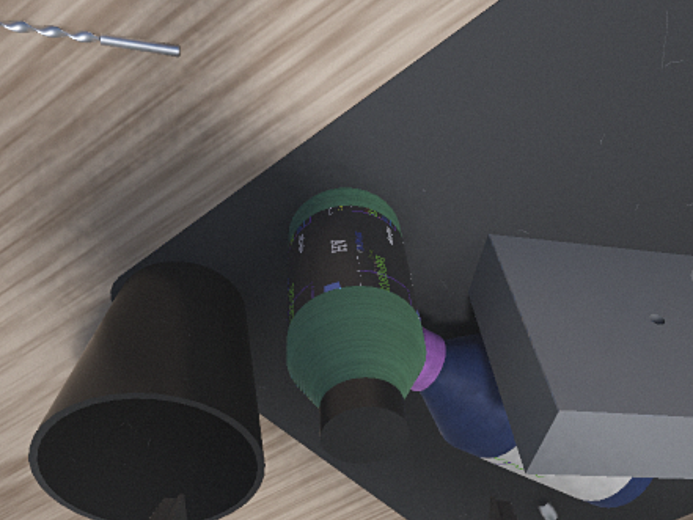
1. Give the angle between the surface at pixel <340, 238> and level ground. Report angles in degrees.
90
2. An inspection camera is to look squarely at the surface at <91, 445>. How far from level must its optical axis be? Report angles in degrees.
8
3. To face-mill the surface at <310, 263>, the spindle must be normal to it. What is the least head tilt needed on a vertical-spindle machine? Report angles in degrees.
90
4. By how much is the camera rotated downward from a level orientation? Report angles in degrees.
53
